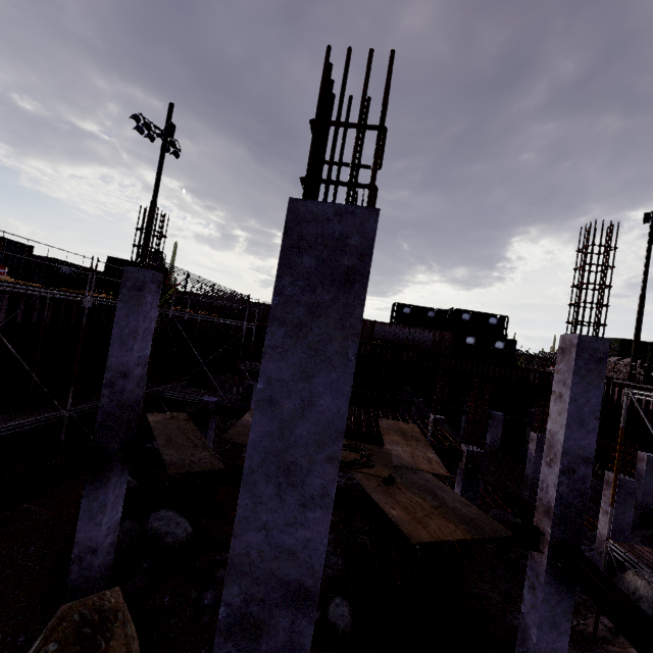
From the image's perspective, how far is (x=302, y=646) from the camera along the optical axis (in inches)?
79.6

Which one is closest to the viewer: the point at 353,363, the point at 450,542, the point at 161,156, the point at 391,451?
the point at 353,363

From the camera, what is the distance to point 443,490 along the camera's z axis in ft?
26.2

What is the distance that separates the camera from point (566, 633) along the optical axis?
6.43 metres

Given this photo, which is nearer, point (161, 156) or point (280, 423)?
point (280, 423)

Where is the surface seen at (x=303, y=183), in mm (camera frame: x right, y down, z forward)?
(-157, -980, 2232)

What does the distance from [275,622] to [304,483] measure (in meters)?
0.88

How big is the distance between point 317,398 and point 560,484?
7.06 m

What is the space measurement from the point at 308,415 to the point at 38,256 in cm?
3307

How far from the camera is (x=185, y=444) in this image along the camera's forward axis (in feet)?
27.0

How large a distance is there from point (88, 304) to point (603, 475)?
29.2 meters

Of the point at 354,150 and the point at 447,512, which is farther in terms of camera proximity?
the point at 447,512

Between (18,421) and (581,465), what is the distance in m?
14.3

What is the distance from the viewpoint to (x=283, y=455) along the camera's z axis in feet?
6.84

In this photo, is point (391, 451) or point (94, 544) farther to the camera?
point (391, 451)

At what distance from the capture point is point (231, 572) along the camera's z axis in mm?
2082

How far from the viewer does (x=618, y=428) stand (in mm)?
20266

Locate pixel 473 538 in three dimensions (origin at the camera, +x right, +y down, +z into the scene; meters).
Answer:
(2.74, 3.93, 6.06)

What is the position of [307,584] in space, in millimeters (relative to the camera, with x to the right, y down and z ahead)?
(-118, 1606, 2035)

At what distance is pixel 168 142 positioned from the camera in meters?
19.6

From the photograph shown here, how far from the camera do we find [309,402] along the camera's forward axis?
208 centimetres

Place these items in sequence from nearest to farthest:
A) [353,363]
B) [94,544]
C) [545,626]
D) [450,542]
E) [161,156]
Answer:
1. [353,363]
2. [545,626]
3. [94,544]
4. [450,542]
5. [161,156]

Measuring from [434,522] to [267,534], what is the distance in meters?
5.56
